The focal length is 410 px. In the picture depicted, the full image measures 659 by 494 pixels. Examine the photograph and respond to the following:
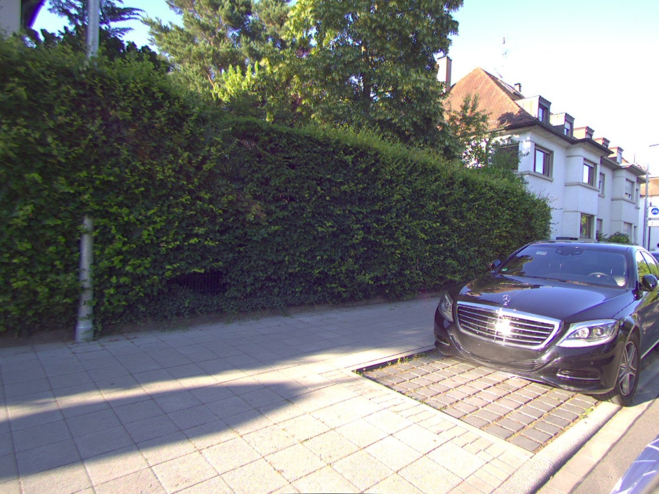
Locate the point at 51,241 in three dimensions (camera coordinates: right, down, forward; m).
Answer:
(-3.05, -0.06, 4.50)

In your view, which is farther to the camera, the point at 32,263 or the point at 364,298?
the point at 364,298

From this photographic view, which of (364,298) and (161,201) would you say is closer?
(161,201)

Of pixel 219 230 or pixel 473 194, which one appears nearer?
pixel 219 230

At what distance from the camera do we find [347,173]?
6.97 meters

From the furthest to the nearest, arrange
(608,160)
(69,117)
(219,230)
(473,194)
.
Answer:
(608,160) > (473,194) > (219,230) > (69,117)

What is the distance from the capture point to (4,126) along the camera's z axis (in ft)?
12.2

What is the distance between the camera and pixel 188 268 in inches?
212

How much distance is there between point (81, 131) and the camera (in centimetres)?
452

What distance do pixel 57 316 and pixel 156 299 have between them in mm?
1103

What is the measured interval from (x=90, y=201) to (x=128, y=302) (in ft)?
4.26

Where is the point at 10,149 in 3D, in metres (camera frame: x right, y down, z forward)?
(-3.15, -0.93, 4.04)

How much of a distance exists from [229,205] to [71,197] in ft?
6.23

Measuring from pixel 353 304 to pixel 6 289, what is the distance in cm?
513

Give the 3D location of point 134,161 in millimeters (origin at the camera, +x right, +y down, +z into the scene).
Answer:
(-2268, -958, 4769)

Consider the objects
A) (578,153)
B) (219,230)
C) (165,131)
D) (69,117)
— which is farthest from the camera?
(578,153)

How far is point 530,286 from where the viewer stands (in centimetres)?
436

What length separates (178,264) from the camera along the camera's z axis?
5374mm

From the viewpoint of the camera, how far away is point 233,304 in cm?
604

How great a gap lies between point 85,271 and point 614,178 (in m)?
33.6

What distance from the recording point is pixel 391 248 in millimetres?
7775

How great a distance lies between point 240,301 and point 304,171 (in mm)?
2173

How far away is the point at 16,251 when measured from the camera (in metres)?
4.31
